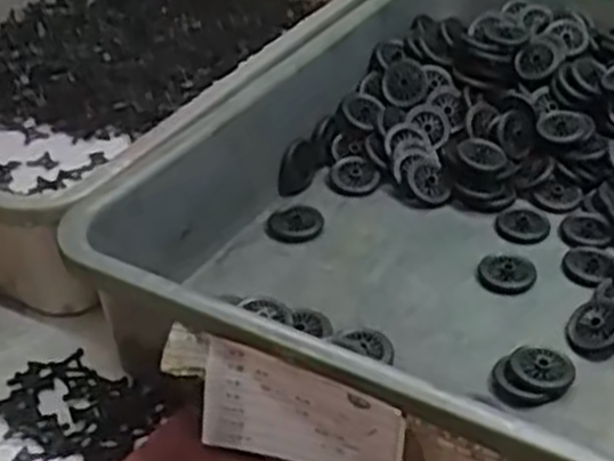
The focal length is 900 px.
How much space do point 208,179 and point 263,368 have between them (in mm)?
185

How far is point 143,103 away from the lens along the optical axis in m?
0.767

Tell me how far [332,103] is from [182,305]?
0.997ft

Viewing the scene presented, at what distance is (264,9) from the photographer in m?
0.911

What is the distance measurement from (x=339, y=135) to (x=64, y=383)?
296 millimetres

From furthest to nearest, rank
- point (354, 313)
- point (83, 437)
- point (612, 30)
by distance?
point (612, 30)
point (354, 313)
point (83, 437)

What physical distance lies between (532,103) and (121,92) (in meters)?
0.341

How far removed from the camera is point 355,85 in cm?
72.5

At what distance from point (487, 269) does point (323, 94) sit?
19.3 cm

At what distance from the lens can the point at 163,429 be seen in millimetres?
488

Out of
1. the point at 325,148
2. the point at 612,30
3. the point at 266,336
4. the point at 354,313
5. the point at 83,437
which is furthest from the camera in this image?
the point at 612,30

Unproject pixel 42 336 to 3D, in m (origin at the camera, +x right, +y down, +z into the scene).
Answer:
(-0.162, 0.066, 0.569)

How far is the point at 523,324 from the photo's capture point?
1.829 feet

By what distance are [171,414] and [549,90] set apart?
1.315 feet

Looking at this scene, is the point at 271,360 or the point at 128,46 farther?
the point at 128,46

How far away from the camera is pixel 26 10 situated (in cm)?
91.3

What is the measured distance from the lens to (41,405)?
52.2cm

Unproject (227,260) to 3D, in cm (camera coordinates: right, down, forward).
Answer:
(-5.4, 2.1, 62.6)

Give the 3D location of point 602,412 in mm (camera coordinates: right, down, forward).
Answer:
(167, 103, 494)

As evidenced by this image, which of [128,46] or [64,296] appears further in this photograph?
[128,46]

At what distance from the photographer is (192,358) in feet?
1.482

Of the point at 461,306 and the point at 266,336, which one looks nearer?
the point at 266,336

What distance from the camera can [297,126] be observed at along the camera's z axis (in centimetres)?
66.8
